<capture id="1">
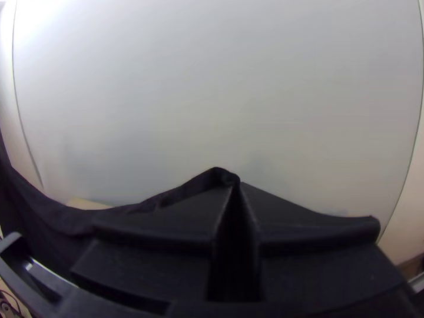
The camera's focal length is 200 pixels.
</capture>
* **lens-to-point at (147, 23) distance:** 46.0cm
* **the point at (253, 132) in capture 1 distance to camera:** 54.8cm
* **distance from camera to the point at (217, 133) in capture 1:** 56.8cm
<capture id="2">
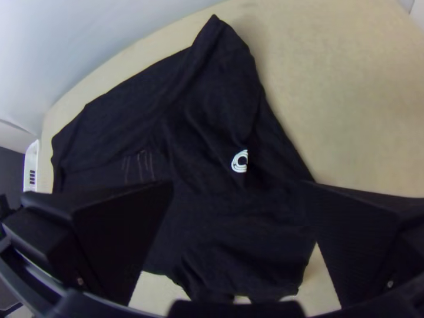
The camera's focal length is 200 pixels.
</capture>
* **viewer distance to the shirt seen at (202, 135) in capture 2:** 27.7cm
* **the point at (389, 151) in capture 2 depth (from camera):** 18.0cm
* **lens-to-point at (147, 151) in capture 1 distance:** 63.7cm
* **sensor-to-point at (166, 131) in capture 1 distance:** 59.4cm
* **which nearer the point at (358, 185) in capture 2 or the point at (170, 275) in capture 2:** the point at (358, 185) in capture 2
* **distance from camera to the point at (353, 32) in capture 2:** 21.1cm
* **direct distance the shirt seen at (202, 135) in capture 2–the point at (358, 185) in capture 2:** 21.6cm
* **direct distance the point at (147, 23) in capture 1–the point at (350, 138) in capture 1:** 69.1cm
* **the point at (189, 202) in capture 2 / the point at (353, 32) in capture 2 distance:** 36.5cm
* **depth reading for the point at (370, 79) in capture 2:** 19.8cm
